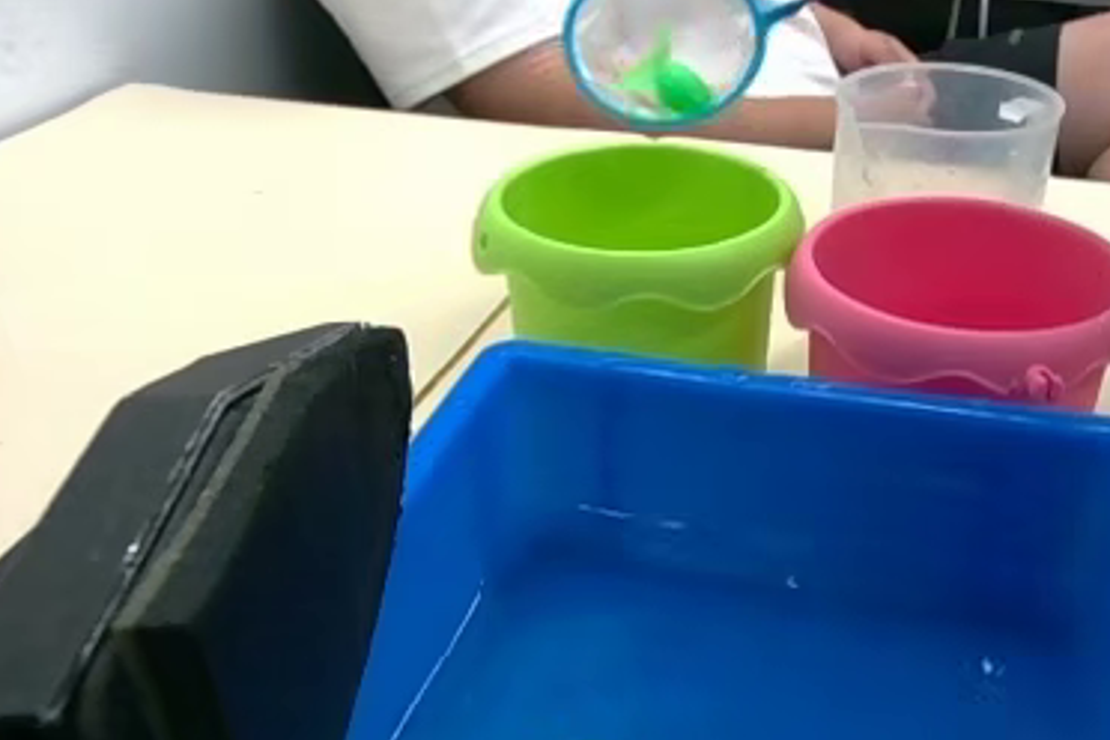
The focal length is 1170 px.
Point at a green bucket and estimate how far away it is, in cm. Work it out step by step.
Pixel: (643, 284)
Endpoints: (476, 224), (780, 266)
Span in the image = √((780 − 476)² + (266 − 224)²) = 307 px
Physical span ≈ 10.2 cm
Depth = focal length × physical span ÷ span in the image = 1170 × 10.2 ÷ 307 = 38.9 cm
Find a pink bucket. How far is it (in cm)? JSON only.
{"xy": [920, 290], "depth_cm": 41.8}
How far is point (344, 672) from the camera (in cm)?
8.0
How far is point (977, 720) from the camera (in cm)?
30.5
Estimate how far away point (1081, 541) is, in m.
0.312
